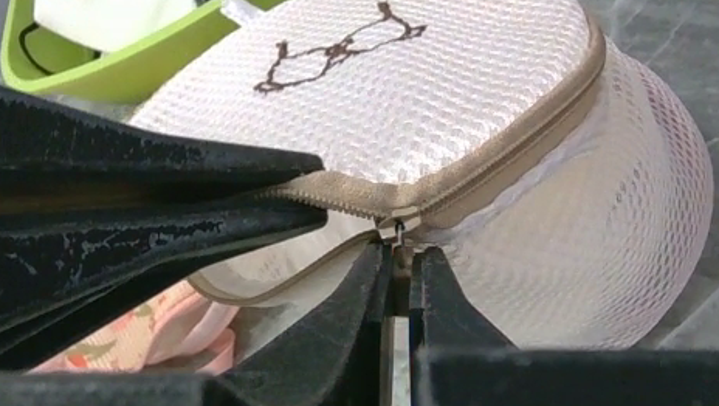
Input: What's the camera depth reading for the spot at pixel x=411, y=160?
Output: 14.2 centimetres
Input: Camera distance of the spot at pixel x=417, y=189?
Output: 13.7 centimetres
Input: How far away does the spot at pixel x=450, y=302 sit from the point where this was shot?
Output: 10.7 centimetres
